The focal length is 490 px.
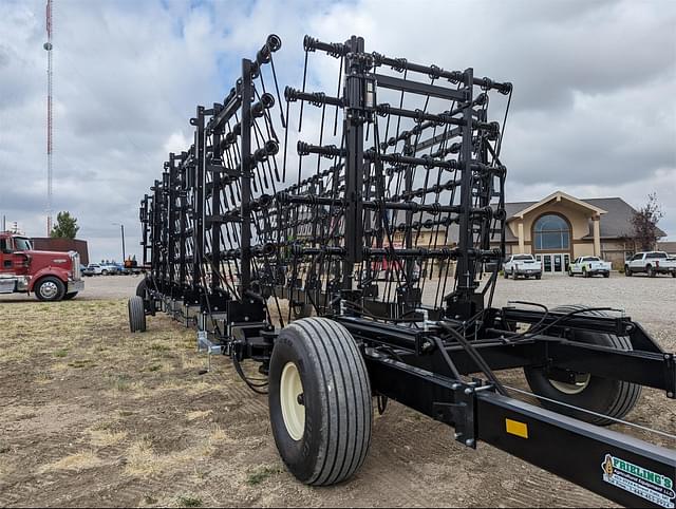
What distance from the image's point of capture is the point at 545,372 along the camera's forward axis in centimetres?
353

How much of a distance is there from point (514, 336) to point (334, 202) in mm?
2093

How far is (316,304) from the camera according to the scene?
518 centimetres

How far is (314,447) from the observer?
239 cm

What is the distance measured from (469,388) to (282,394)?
4.18ft

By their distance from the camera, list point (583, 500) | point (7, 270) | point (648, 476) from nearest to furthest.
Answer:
1. point (648, 476)
2. point (583, 500)
3. point (7, 270)

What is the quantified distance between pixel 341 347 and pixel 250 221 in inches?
99.4

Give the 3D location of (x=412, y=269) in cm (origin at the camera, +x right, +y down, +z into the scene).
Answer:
(90, 18, 591)

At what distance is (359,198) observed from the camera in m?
4.10

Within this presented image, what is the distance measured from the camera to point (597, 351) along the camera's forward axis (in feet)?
9.43

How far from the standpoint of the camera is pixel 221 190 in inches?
232

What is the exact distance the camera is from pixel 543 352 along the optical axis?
10.4 feet

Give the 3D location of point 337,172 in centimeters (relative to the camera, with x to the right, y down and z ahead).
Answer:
(-1, -79, 472)

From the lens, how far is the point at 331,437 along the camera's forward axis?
2.32 meters

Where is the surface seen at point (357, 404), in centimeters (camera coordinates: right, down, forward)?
(9, 73, 237)

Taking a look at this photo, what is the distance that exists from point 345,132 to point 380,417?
7.65 ft

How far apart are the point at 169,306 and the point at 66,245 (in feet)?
119

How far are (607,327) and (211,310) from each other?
383 cm

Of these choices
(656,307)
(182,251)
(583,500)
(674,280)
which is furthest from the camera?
(674,280)

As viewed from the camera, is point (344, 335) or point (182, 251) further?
point (182, 251)

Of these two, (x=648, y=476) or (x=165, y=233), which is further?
(x=165, y=233)

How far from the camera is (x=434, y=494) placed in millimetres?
2531
